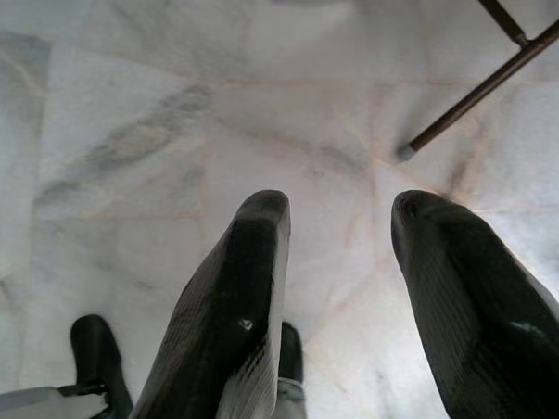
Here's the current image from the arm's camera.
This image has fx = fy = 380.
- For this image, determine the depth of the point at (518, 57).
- I'd estimate 55.5 centimeters.
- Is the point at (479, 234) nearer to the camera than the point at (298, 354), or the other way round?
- The closer one is the point at (479, 234).
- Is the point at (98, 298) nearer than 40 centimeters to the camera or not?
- no
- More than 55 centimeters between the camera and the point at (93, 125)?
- yes
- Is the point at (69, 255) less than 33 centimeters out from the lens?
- no
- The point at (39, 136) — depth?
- About 72.5 centimeters.
